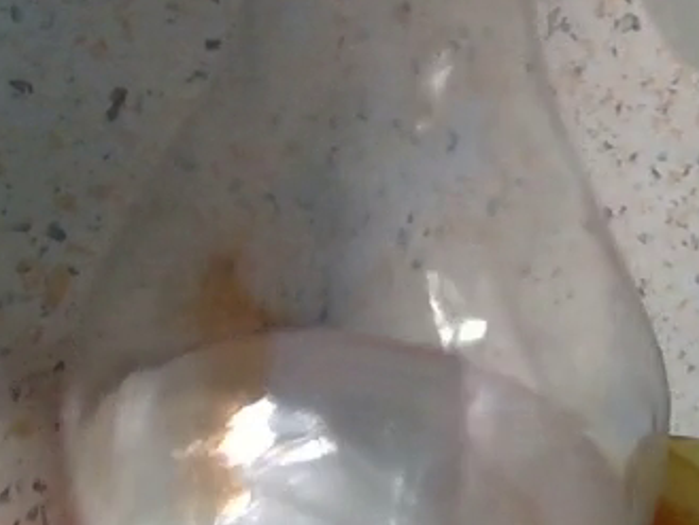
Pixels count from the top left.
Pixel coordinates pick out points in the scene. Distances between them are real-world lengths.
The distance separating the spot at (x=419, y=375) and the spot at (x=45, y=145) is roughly 5 cm.
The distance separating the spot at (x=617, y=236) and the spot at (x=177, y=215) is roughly 10 cm.
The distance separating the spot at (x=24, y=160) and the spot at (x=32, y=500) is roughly 5 cm.
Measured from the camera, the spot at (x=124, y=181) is 10 cm away.
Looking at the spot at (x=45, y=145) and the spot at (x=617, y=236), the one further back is the spot at (x=617, y=236).
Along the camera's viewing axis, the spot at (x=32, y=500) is 11 cm out.
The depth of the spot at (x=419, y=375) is 8 cm.
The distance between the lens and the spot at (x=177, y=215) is 10 cm.
